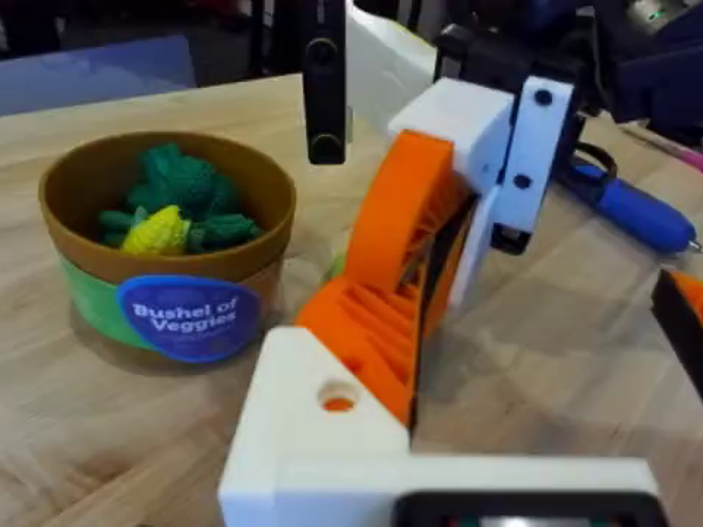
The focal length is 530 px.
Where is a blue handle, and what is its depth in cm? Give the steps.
Position in the image: (640, 214)
Edges: (604, 191), (689, 244)
Size in the image = sqrt((689 - 604)**2 + (244 - 191)**2) = 100 px
Actual size ~ 10.4 cm
Depth = focal length * actual size / size in the image = 530 * 10.4 / 100 = 55.1 cm
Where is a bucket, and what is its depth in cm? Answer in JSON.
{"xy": [179, 306], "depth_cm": 28.3}
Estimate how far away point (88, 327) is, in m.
0.340
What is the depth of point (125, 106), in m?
0.578
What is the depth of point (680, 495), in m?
0.339
